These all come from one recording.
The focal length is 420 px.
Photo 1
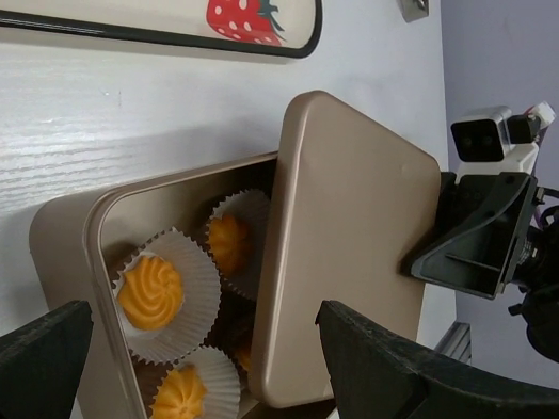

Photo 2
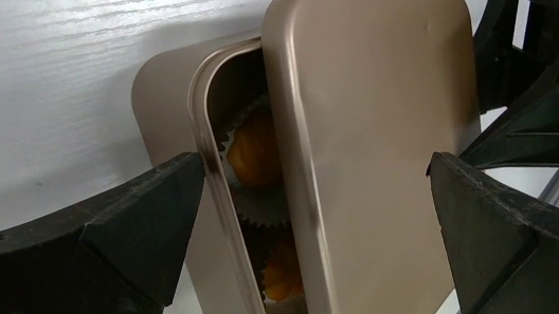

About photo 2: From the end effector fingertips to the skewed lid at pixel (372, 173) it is five centimetres.
